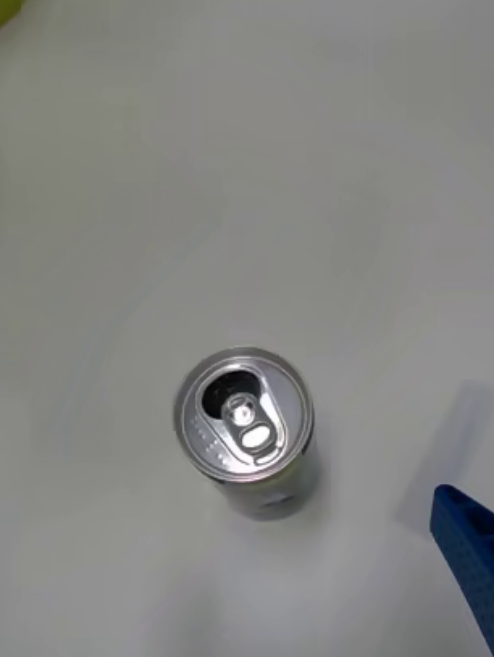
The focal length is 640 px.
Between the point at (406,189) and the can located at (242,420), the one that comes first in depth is the can located at (242,420).
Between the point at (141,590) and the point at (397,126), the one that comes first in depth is the point at (141,590).
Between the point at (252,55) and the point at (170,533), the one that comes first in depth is the point at (170,533).
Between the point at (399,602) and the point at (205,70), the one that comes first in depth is the point at (399,602).
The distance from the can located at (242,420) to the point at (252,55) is 31.4cm.
